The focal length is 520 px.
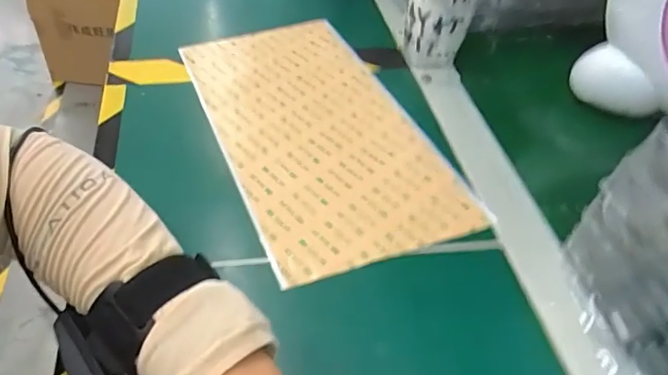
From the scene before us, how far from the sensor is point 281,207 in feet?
1.306

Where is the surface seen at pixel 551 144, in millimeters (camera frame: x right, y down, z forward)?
(226, -48, 599)

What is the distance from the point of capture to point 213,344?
0.236m

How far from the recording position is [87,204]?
0.868ft

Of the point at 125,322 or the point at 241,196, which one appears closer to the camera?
the point at 125,322

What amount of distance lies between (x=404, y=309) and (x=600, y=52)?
300 mm

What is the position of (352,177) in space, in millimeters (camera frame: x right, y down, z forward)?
(13, -9, 423)

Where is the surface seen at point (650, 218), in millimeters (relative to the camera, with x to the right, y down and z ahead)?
(170, 16, 321)

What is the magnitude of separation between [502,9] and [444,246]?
319 mm

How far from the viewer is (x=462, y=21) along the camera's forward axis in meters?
0.496

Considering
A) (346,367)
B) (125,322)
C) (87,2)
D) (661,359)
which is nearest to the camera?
(125,322)

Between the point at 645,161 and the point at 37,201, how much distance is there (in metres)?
0.334

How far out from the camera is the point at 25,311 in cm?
109.8

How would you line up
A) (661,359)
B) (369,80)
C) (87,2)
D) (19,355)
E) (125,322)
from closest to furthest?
(125,322) → (661,359) → (369,80) → (19,355) → (87,2)

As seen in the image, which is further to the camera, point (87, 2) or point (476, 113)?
point (87, 2)

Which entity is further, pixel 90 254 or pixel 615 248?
pixel 615 248

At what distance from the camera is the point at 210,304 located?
24.9 centimetres

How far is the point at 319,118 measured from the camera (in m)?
0.471

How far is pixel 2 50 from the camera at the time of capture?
185.3cm

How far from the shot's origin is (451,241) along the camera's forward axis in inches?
15.48

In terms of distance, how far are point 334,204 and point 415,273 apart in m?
0.076

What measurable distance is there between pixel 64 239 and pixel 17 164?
50 millimetres

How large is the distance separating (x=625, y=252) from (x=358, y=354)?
7.05 inches
